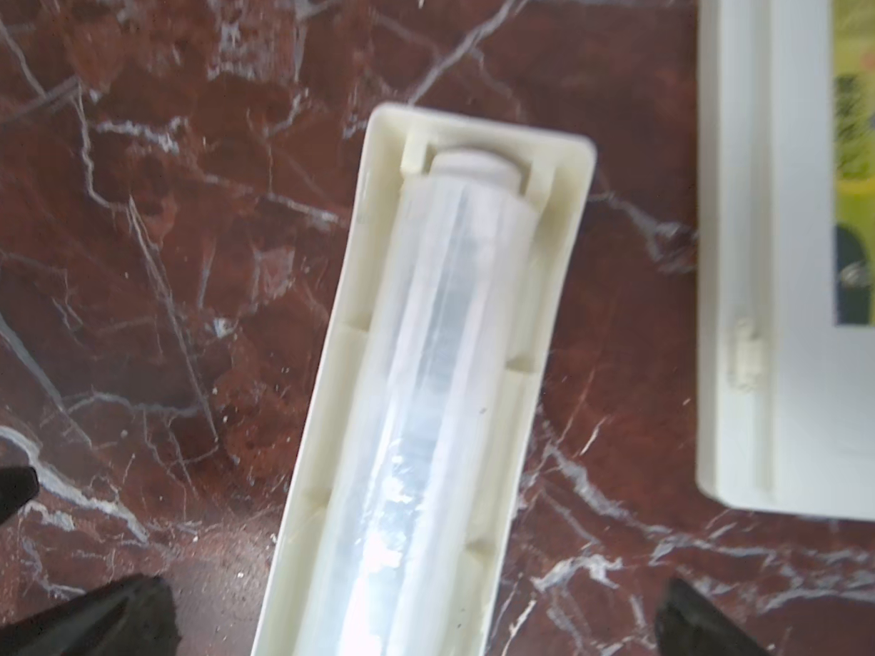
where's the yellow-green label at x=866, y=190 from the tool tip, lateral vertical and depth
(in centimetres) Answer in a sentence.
The gripper-frame move from the fingertips to the yellow-green label at x=866, y=190 is 18.6 cm to the right, 4.4 cm up and 14.4 cm forward.
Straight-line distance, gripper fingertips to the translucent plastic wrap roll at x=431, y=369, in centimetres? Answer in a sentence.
The gap between the jaw tips and the translucent plastic wrap roll at x=431, y=369 is about 9.3 cm.
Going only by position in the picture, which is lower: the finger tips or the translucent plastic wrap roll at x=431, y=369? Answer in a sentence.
The finger tips are lower in the picture.
